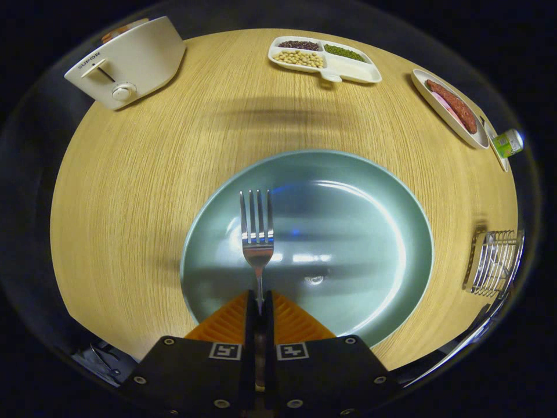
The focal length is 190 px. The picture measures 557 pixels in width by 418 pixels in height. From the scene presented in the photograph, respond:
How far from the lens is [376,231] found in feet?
0.508

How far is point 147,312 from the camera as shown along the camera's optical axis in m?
0.153

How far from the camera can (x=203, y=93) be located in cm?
18.9

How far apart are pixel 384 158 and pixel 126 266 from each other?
0.323 m

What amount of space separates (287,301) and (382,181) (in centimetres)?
13.1

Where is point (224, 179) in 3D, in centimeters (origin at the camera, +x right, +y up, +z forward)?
(-5.0, 3.2, 17.2)

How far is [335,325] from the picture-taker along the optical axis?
145 mm

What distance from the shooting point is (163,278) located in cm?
15.9

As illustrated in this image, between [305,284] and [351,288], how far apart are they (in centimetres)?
4.5

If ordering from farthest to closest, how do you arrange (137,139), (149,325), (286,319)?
(137,139) > (149,325) > (286,319)

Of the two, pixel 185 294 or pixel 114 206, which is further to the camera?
pixel 114 206

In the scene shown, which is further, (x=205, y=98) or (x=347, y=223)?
(x=205, y=98)

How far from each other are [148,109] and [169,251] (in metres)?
0.230

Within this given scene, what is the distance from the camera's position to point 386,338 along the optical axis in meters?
0.116

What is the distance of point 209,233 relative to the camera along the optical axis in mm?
143

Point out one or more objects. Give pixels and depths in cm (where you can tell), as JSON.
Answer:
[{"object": "white toaster", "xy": [129, 61]}, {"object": "divided white tray", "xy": [324, 58]}, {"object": "small green bottle", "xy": [509, 142]}, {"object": "white dish", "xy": [452, 107]}, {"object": "round wooden table", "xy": [129, 191], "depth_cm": 17.2}, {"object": "grey-green plate", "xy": [361, 232], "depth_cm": 15.6}]

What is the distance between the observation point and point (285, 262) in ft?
0.507

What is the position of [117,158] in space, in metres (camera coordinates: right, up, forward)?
(-0.214, 0.082, 0.179)
